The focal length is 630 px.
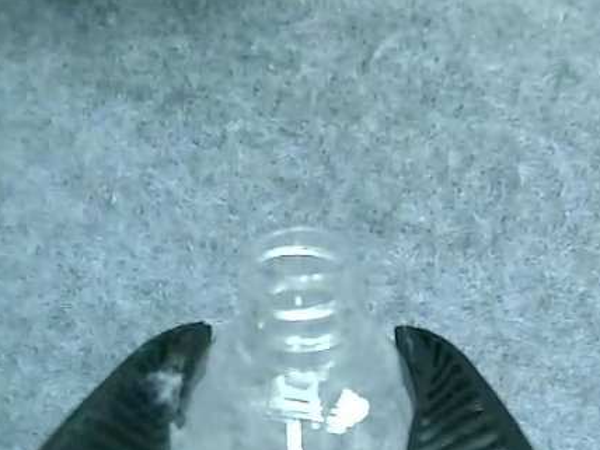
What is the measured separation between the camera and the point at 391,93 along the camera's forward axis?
18.9 cm

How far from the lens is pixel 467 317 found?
209mm

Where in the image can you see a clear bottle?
(296,445)

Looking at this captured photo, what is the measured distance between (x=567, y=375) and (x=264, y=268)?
111 millimetres

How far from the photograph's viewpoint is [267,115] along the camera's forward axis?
191 millimetres

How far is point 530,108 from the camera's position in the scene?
0.623 ft

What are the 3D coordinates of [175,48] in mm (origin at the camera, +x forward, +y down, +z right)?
(185, -51, -36)

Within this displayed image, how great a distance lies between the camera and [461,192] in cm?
19.7

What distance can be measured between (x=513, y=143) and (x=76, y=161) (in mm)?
134

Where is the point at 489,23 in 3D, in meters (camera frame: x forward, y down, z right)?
(0.183, -0.059, 0.056)

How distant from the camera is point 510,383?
0.711 feet

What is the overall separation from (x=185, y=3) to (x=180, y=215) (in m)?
0.06

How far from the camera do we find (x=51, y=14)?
18.2 centimetres

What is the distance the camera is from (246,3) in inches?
7.15

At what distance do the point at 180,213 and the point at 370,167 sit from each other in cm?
6.1

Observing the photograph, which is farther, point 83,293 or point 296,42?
point 83,293

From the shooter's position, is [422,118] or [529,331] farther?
[529,331]
